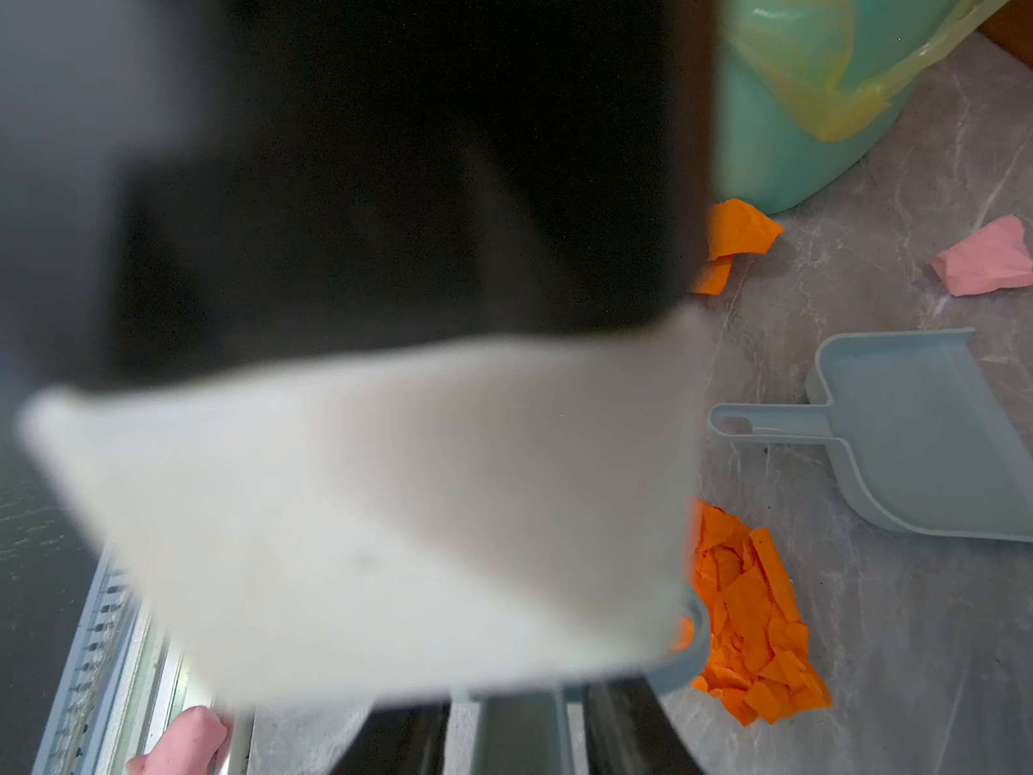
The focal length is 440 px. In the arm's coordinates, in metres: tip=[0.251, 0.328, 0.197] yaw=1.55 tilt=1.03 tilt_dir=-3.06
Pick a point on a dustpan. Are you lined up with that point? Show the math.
Dustpan: pixel (928, 430)
Going straight down, the gripper lands at: (560, 645)
Error right in the picture ≈ 0.235 m
Error up in the picture ≈ 0.106 m
Picture right, in the arm's axes = (cos(yaw), sin(yaw)) = (cos(1.55), sin(1.55)) = (0.021, 1.000)
Picture up, in the arm's axes = (-sin(yaw), cos(yaw)) = (-1.000, 0.021)
Move = error right × picture right + error up × picture up = 0.235 × (0.021, 1.000) + 0.106 × (-1.000, 0.021) = (-0.101, 0.237) m
Target = tip + move = (0.251, 0.328) + (-0.101, 0.237) = (0.150, 0.565) m
Length of the move = √((-0.101)² + 0.237²) = 0.258 m
Lined up (within 0.02 m)? 0.258 ≥ 0.02, so no
